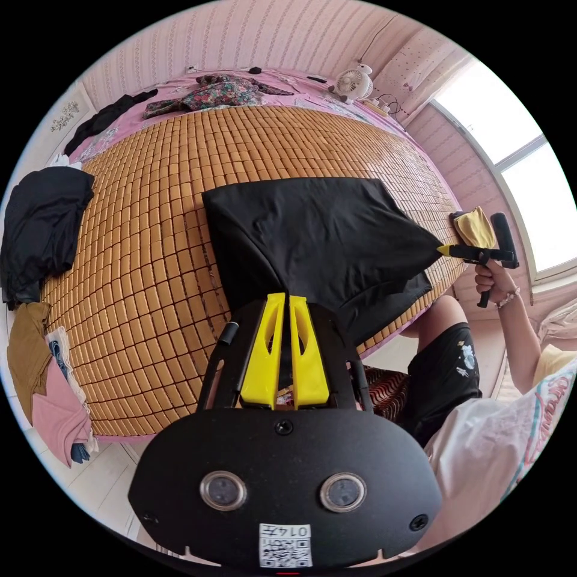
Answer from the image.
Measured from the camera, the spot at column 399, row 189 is 19 inches away.
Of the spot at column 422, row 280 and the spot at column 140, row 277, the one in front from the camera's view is the spot at column 140, row 277.
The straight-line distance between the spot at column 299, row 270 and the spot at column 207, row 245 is 7 inches.
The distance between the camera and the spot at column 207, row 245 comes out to 11 inches.
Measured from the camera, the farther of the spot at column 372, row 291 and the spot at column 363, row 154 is the spot at column 363, row 154.
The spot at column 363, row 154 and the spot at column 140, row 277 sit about 30 inches from each other.
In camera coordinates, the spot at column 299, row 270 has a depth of 12 inches.
